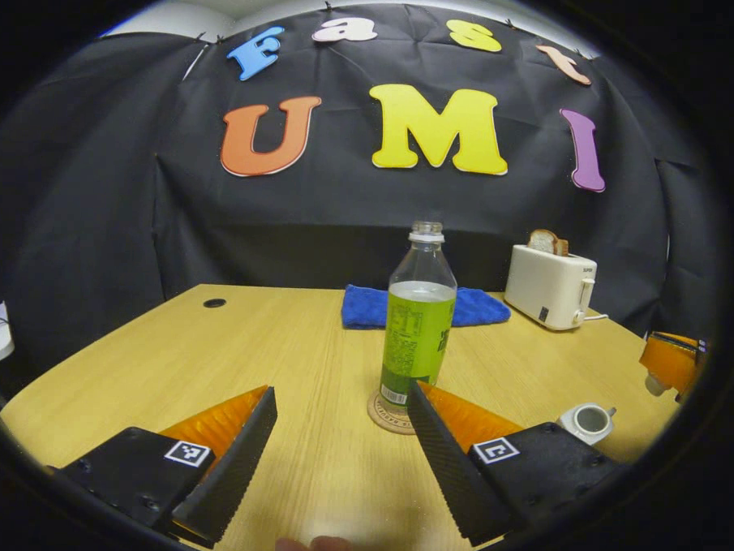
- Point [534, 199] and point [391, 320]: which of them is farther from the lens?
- Point [534, 199]
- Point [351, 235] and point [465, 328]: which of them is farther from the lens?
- Point [351, 235]
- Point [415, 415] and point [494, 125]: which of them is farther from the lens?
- Point [494, 125]
